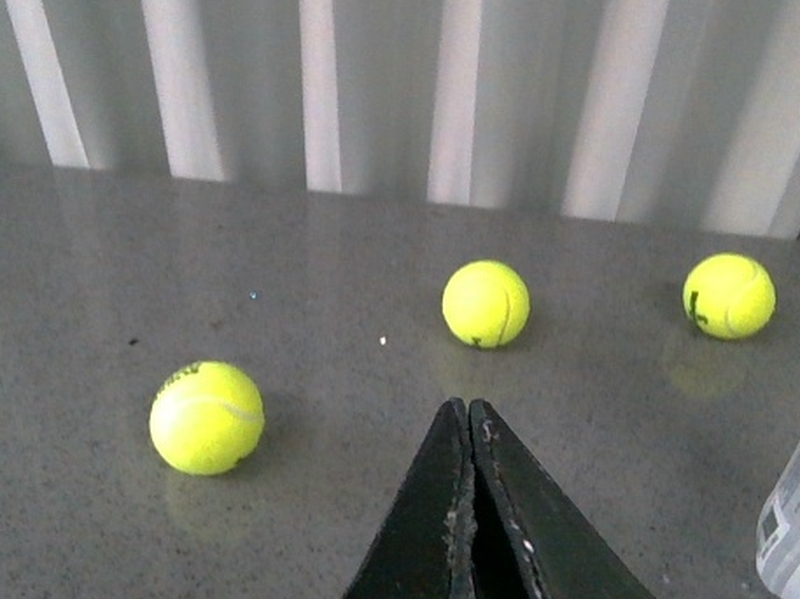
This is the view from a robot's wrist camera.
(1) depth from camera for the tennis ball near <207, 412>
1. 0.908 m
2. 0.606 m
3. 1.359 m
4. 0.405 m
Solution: 4.
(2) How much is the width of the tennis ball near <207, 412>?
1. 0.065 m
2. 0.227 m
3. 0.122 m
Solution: 1.
